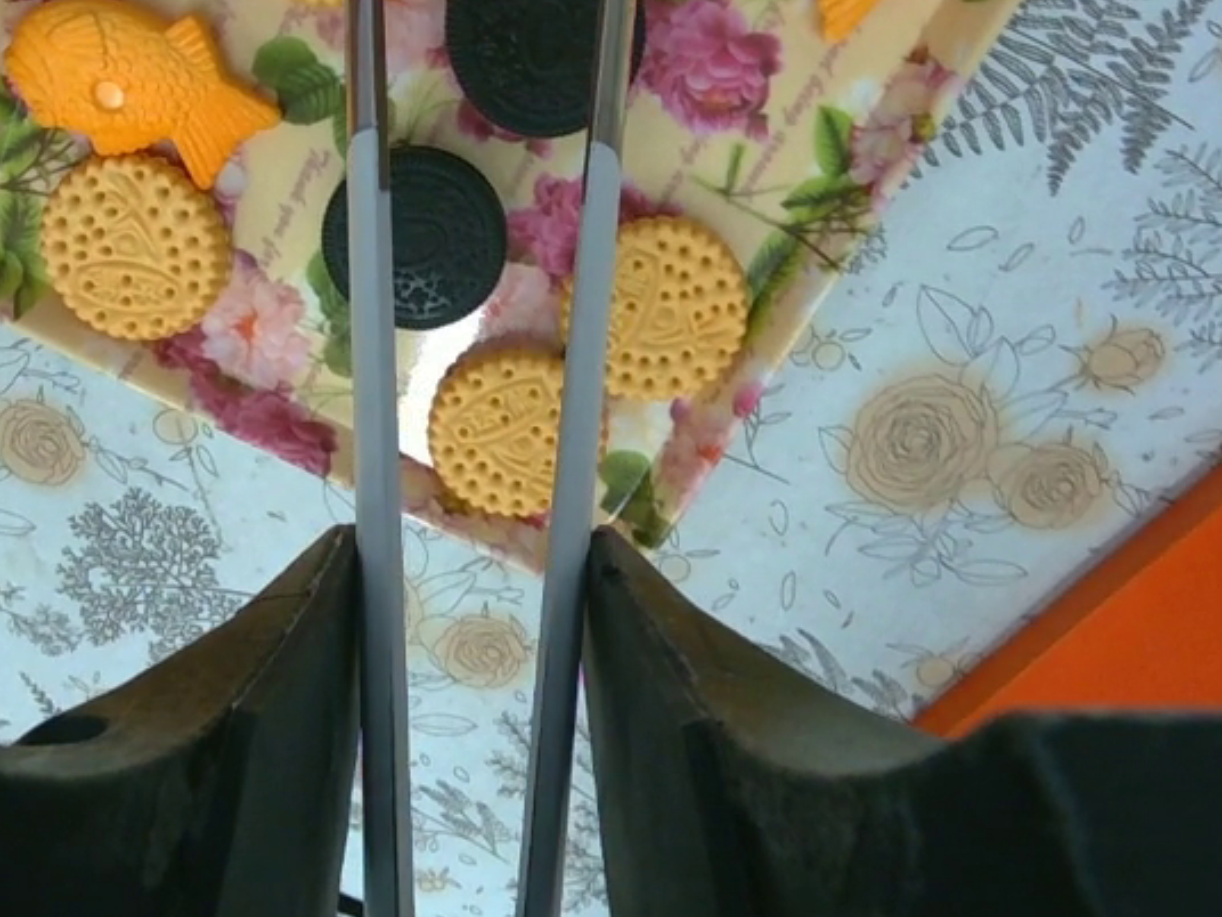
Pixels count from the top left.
Which way would a fan aimed from the round tan cookie at (137, 247) at the black cookie at (520, 14) push the air, right or left as seen by the camera?
a: left
b: right
Answer: b
If the image is revealed gradually from the bottom up, which of the round tan cookie at (137, 247) or the black cookie at (520, 14) appears first?
a: the round tan cookie
b: the black cookie
Answer: a
Someone behind the camera has a finger on the round tan cookie at (137, 247). Should I tell them to slide it right or left to reach the black cookie at (520, 14)?
a: right
b: left
Answer: a
